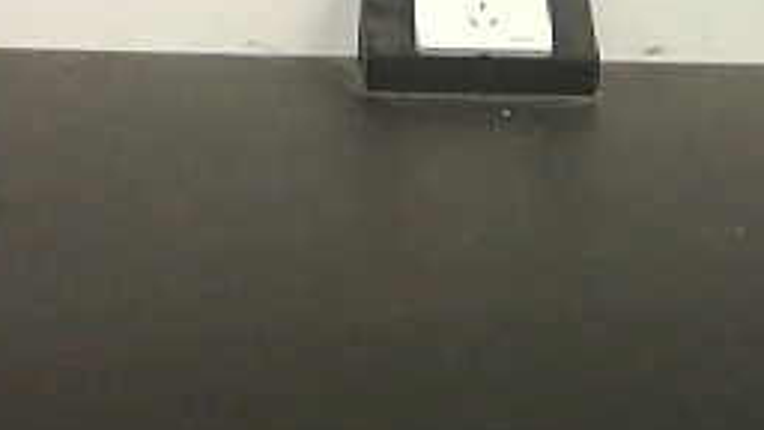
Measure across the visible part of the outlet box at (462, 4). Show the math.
Physical size ≈ 8.4 cm
Edges: (416, 4), (547, 4)
Size in the image = 547 - 416 = 131 px
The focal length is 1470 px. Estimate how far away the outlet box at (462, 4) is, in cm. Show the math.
Distance from the camera = focal length · physical size / size in the image = 1470 · 8.4 / 131 = 94.3 cm
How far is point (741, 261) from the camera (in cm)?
68.2
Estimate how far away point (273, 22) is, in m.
0.992
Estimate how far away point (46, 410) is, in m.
0.532
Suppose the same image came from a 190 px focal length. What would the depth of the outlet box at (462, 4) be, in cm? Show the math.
Distance from the camera = focal length · physical size / size in the image = 190 · 8.4 / 131 = 12.2 cm
